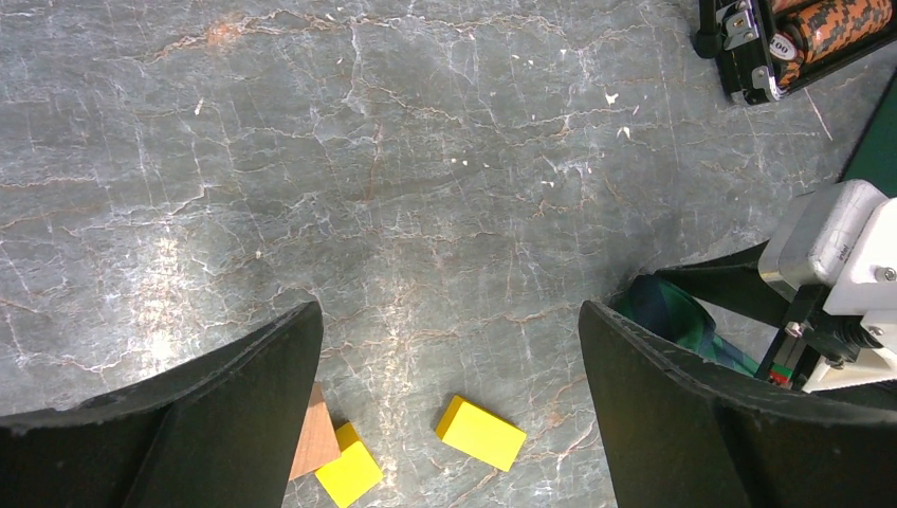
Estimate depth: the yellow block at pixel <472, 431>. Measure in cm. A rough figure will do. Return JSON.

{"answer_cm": 26}

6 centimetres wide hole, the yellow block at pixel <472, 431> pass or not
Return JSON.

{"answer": true}

